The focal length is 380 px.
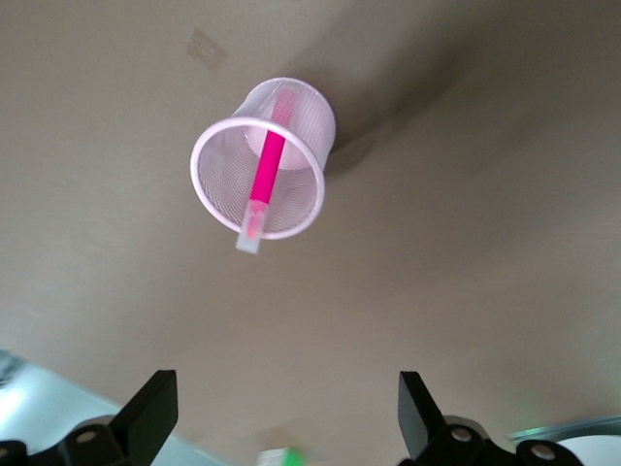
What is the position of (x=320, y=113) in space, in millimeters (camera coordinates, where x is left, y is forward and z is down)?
(-5, 273, -90)

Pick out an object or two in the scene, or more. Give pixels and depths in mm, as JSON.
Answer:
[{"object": "pink cup", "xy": [208, 195], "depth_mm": 247}]

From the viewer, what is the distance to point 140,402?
12.3 centimetres

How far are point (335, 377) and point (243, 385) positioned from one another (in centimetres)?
16.9

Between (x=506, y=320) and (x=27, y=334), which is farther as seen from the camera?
(x=27, y=334)

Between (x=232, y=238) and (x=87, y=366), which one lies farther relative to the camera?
(x=87, y=366)

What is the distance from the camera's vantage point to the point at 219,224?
1.301 feet

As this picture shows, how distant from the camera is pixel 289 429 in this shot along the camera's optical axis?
2.314ft

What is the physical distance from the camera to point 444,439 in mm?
103

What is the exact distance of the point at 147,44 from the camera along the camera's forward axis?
287mm

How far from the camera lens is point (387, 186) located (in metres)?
0.34

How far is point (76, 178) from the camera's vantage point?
0.39 meters

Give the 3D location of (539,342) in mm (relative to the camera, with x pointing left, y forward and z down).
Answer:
(-264, 435, 122)

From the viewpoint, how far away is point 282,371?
0.57m

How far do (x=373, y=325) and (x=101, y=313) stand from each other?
394 mm

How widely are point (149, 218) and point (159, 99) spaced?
14.2cm

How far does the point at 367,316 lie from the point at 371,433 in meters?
0.33

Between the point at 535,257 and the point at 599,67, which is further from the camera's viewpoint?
the point at 535,257
